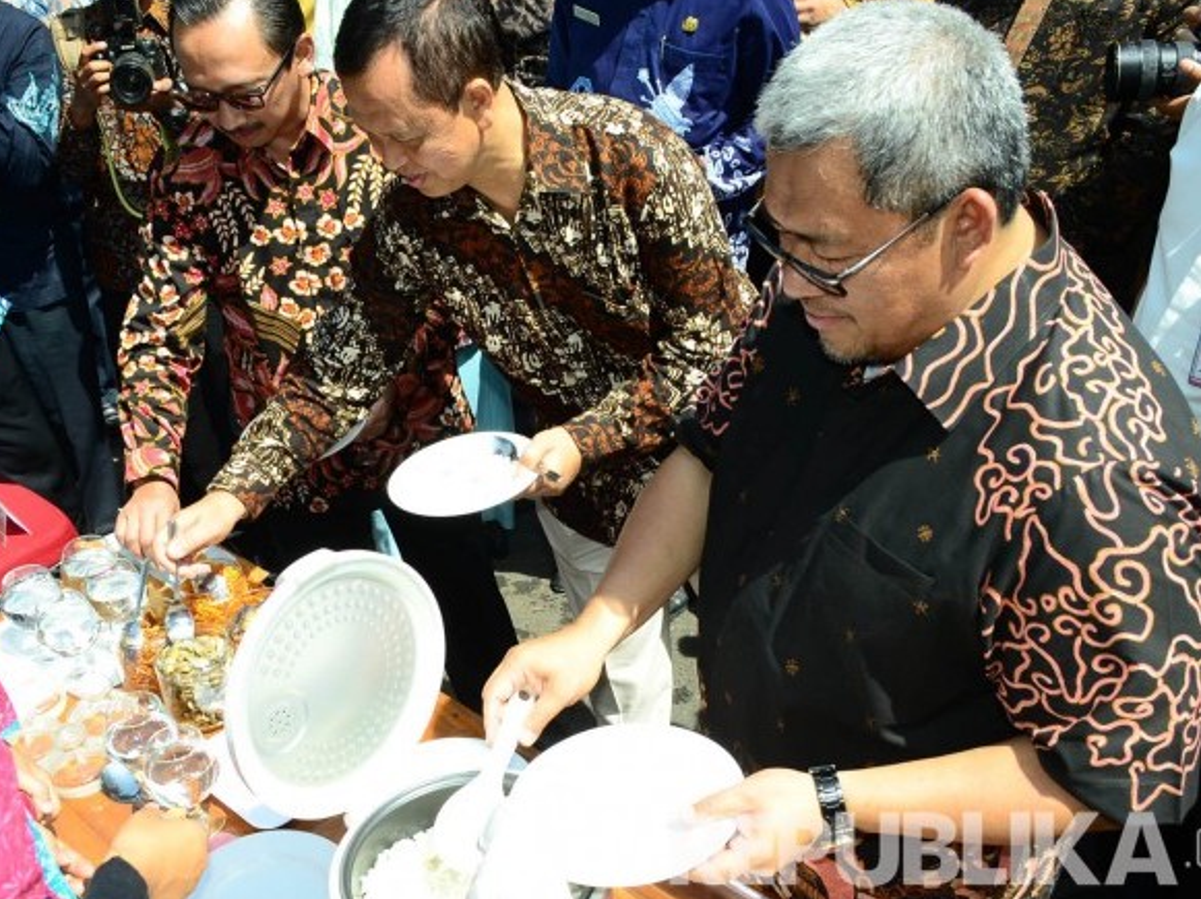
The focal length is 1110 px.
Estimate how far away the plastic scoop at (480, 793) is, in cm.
122.9
